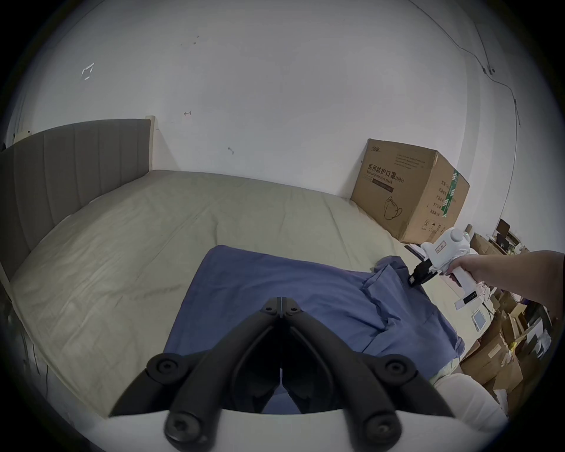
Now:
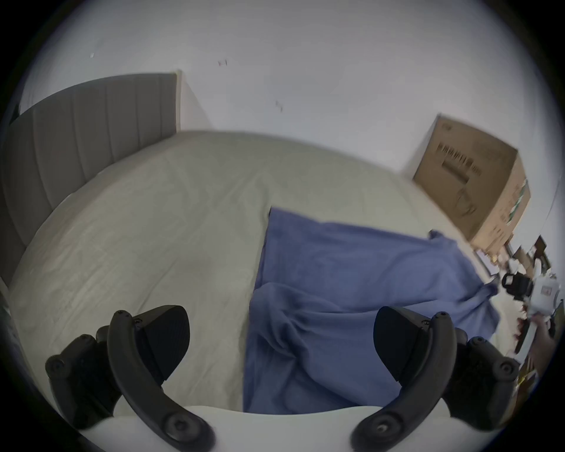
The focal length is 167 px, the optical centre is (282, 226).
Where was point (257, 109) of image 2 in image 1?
[214, 153]
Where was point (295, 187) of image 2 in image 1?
[233, 214]
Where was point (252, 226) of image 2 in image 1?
[203, 237]
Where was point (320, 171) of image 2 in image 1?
[256, 202]
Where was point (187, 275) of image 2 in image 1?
[167, 259]
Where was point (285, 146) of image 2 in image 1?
[234, 184]
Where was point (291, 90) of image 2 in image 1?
[240, 136]
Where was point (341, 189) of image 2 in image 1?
[268, 213]
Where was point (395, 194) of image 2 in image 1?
[319, 212]
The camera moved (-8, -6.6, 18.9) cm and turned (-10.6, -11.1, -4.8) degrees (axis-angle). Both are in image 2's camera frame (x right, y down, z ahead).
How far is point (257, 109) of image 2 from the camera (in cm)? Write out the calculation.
Match in image 1: (214, 153)
Lens distortion: too large to triangulate
Depth: about 73.3 cm
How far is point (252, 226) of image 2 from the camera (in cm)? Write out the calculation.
Match in image 1: (203, 237)
Lens distortion: too large to triangulate
Depth: about 25.9 cm
